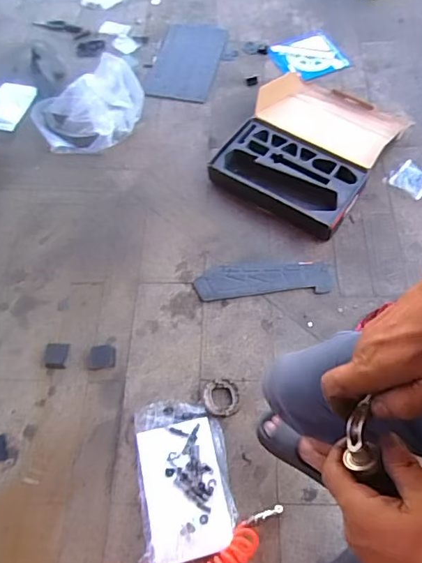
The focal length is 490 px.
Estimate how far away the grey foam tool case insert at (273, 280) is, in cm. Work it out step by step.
Endpoints: (193, 286), (335, 275)
Real size: about 41.2 cm
Size in pixels = sqrt((335 - 193)^2 + (286 - 275)^2) = 142 px
Distance = focal length * real size / size in pixels = 490 * 41.2 / 142 = 142.2 cm
